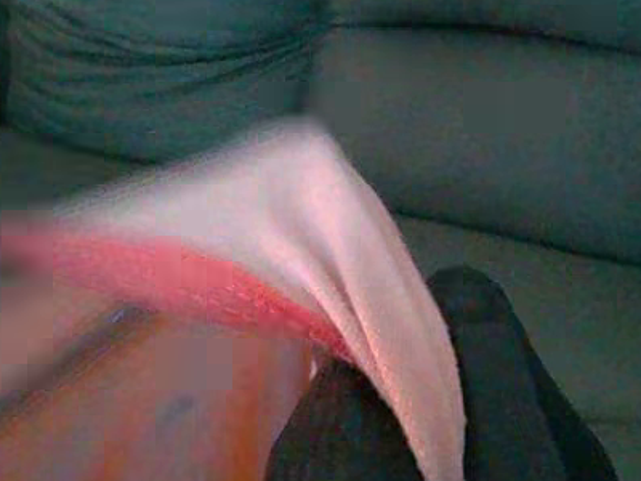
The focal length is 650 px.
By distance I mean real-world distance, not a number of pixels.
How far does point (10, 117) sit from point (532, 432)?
1079 millimetres

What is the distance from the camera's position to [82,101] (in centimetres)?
93.7

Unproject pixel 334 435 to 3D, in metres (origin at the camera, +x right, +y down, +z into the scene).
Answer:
(0.001, 0.018, 0.060)

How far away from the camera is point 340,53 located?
85.6cm

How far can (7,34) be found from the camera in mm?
997

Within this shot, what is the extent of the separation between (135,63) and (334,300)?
90.6cm

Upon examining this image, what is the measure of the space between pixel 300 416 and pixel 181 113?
2.876 feet

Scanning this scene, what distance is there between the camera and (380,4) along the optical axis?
2.711 ft

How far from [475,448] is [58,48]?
0.99 m

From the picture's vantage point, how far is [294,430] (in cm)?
6.5

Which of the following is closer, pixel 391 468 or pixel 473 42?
pixel 391 468

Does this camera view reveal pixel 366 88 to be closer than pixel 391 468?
No

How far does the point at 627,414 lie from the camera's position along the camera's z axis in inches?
20.40

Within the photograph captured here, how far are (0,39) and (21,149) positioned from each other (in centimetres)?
19.8

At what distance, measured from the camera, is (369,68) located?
839 millimetres

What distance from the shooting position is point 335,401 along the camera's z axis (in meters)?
0.06

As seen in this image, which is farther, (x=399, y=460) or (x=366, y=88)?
(x=366, y=88)

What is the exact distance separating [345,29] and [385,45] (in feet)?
0.20

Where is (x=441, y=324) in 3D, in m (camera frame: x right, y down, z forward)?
(0.013, 0.009, 0.068)

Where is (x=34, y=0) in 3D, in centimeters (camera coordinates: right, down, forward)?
(-39.6, -33.2, 92.5)

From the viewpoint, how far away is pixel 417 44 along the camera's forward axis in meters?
0.82
